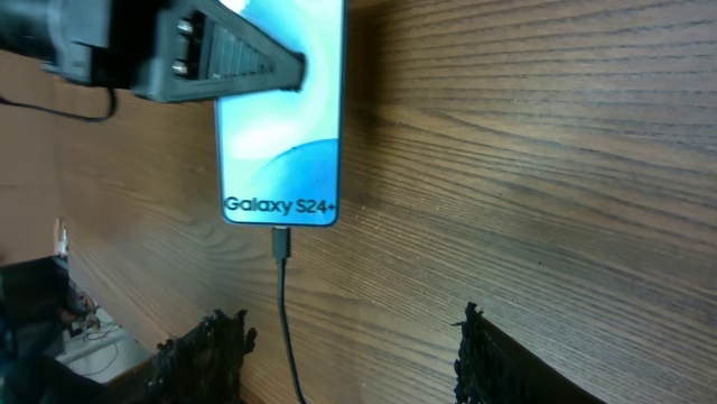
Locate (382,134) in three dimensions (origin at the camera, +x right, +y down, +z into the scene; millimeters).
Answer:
(21, -52, 285)

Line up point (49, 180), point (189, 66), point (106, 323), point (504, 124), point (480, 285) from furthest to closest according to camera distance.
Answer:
1. point (106, 323)
2. point (49, 180)
3. point (480, 285)
4. point (504, 124)
5. point (189, 66)

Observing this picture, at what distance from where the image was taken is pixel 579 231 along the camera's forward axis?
21.7 cm

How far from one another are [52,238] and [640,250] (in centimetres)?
95.6

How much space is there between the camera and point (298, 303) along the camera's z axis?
14.41 inches

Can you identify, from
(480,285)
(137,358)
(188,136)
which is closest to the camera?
(480,285)

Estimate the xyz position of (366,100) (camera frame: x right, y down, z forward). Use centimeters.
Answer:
(0.9, -7.9, 28.9)

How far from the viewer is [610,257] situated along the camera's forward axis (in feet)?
0.689

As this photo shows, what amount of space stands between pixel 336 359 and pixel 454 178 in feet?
0.684

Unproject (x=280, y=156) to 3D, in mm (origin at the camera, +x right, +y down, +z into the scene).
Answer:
(-44, -26, 217)

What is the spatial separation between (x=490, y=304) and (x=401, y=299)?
0.071m

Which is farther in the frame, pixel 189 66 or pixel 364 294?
pixel 364 294

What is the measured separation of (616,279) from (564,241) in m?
0.034

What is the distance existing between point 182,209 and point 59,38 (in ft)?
1.059

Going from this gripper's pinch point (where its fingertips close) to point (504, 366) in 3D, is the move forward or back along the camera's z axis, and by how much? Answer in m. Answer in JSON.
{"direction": "back", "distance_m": 0.026}

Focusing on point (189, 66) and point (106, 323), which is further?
point (106, 323)

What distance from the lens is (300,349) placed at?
1.222ft

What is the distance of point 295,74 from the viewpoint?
198 mm

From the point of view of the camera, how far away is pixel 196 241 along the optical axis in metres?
0.463

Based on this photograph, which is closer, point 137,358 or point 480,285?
point 480,285

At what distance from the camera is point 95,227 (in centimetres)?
65.4

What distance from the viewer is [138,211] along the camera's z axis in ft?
1.797

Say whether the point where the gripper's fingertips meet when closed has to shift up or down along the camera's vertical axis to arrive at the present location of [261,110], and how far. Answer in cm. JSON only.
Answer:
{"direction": "up", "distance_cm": 8.7}

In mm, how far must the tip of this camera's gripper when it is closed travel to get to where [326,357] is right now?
286

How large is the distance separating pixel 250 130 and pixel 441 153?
13.2 cm

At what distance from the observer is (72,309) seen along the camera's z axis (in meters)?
2.988

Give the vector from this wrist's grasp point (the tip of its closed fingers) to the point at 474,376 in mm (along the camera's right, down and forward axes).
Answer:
(29, 7, -9)
